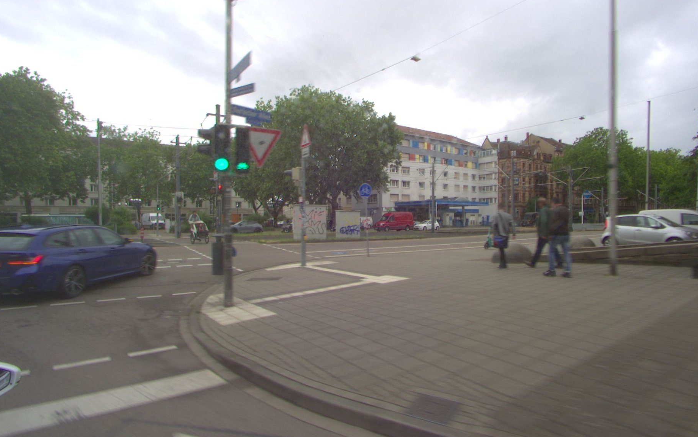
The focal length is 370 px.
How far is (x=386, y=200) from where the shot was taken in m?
76.1

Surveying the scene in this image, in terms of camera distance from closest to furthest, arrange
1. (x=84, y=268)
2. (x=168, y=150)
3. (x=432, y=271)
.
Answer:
1. (x=84, y=268)
2. (x=432, y=271)
3. (x=168, y=150)

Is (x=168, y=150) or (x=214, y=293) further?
(x=168, y=150)

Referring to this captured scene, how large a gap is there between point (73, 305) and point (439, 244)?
19.4 meters

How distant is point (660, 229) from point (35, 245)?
20.7m

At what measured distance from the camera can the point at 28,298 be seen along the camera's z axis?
7.52m

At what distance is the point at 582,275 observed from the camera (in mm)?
8518

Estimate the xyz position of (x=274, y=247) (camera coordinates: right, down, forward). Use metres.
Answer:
(-3.87, 1.43, 19.56)

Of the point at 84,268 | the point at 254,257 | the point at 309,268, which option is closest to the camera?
the point at 84,268

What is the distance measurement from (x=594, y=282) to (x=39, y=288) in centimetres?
1080

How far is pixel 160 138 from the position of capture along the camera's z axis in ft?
236

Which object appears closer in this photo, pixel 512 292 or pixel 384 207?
pixel 512 292

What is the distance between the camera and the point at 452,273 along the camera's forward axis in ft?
31.6

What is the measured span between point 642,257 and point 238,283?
10.4m

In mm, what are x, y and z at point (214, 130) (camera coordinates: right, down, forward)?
(-2383, -1492, 6678)

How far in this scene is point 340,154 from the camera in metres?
63.1

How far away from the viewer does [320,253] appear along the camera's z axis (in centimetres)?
1730

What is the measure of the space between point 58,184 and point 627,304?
252 feet

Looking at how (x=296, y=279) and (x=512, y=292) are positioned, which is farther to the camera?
(x=296, y=279)

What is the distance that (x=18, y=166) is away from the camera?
3826 cm

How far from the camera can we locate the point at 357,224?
2475 centimetres

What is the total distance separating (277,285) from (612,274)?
7554 mm

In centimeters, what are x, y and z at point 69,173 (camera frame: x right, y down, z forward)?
(-4555, -706, 6172)
